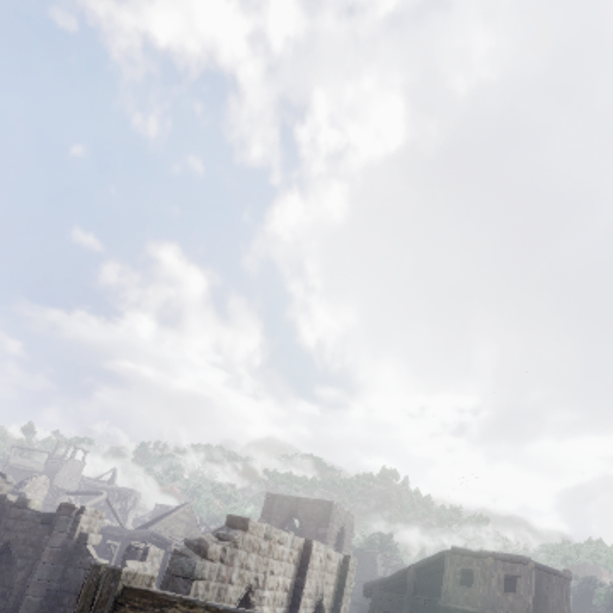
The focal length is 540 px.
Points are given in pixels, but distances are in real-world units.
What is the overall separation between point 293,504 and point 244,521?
28.5 metres

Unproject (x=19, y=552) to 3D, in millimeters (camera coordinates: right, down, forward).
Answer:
(-11582, 10448, 23298)

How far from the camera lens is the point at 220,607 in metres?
3.04

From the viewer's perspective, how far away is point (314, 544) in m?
19.1

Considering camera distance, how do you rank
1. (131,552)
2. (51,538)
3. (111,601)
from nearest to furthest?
(111,601), (51,538), (131,552)

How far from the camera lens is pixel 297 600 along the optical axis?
1814cm

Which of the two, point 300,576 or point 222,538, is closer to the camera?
point 222,538

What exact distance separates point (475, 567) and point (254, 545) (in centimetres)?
1716

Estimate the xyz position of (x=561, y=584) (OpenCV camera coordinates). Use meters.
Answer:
(14.44, 15.99, 27.03)

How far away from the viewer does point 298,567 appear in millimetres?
18732

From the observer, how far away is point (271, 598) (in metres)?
16.8

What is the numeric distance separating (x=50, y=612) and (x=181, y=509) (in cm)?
2732

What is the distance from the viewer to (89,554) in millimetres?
22204

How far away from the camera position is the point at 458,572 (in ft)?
89.0

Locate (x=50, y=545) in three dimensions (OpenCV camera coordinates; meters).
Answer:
(-9.99, 9.81, 22.36)

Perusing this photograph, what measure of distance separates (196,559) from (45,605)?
1211cm

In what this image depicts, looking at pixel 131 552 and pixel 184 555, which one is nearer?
pixel 184 555

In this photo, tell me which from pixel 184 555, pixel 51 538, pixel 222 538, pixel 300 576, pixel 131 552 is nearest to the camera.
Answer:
pixel 184 555

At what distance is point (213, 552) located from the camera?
13.7 meters

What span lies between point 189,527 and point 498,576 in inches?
1222

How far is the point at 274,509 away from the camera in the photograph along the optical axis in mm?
42589

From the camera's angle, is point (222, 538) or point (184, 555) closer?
point (184, 555)

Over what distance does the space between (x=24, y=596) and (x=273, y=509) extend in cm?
2300
